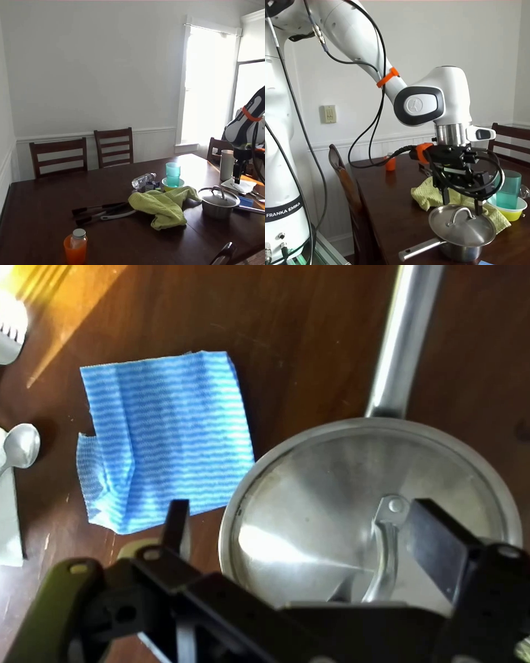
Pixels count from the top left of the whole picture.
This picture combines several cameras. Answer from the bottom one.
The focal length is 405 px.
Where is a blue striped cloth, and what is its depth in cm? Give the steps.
Location: (168, 442)
Edges: (76, 454), (249, 427)
Apparent size = √((249 − 76)² + (454 − 427)²) = 175 px
True size ≈ 15.8 cm
Distance = focal length × true size ÷ apparent size = 405 × 15.8 ÷ 175 = 36.6 cm
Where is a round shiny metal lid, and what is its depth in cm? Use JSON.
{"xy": [321, 497], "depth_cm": 26.1}
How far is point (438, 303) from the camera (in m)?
0.294
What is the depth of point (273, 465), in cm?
26.5
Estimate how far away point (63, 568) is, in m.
0.106
